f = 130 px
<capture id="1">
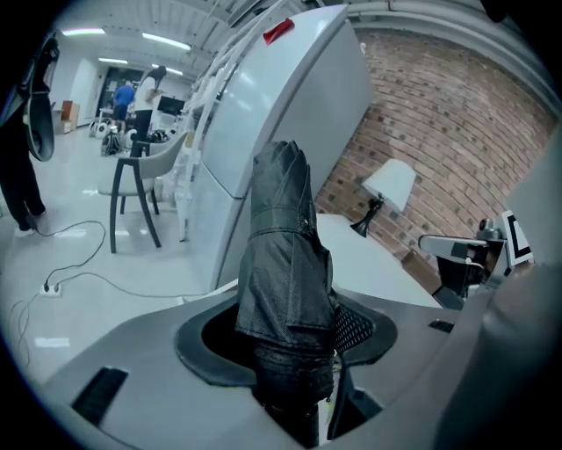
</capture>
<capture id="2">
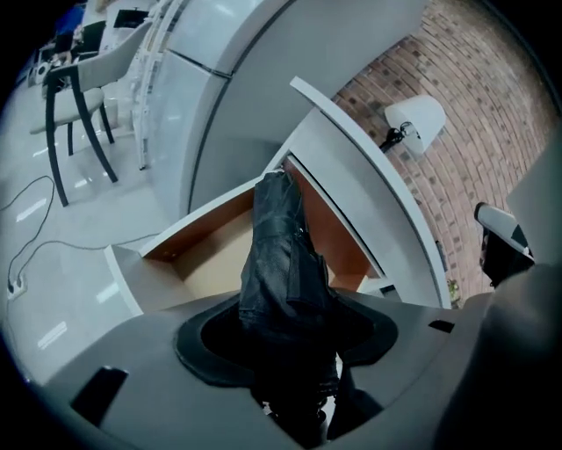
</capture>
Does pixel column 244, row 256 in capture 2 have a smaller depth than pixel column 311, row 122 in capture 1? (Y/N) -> Y
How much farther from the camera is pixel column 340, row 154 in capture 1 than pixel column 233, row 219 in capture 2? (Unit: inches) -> 17.6 inches
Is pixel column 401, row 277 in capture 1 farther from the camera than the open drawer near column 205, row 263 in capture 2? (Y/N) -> Y
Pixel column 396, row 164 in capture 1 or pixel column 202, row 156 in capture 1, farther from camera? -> pixel column 202, row 156 in capture 1
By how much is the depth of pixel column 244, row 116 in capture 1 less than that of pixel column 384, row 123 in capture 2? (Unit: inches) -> 2.3 inches
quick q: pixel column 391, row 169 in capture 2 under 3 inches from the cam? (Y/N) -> N
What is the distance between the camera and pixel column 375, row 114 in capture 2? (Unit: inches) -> approximately 17.0 inches
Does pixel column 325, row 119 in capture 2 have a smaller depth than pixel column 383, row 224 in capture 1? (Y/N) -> Y
